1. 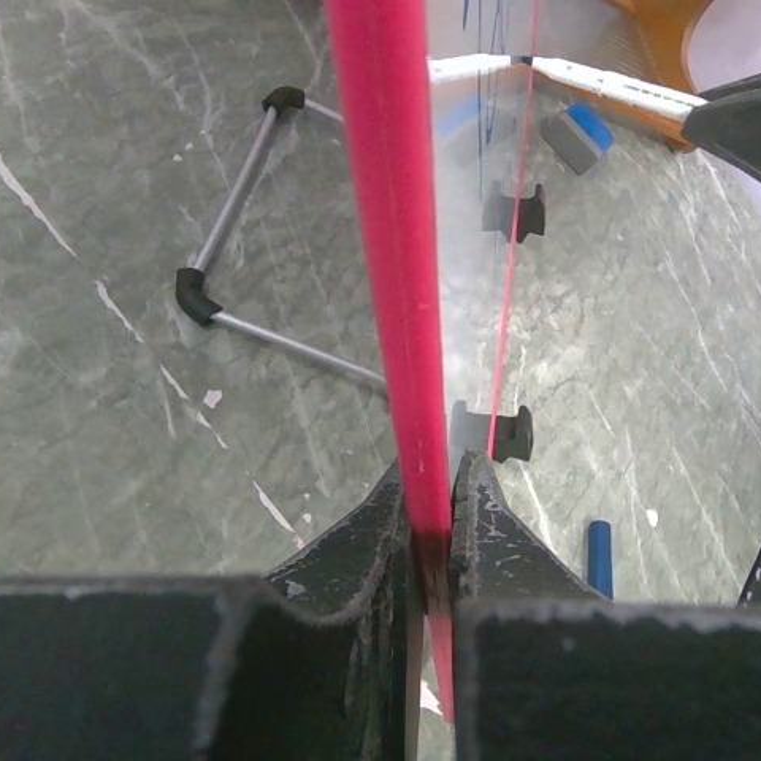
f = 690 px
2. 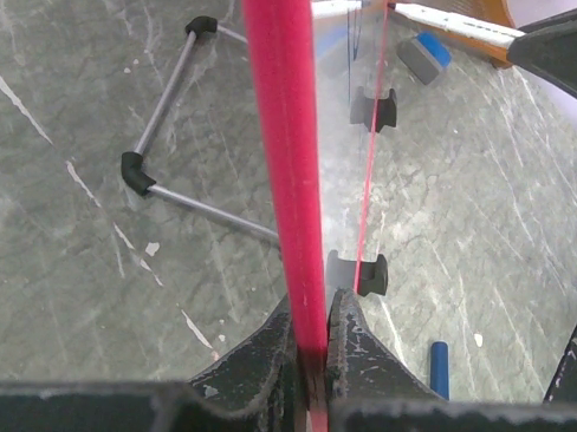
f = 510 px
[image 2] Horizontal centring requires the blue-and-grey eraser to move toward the left.
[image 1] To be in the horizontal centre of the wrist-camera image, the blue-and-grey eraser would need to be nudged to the left.
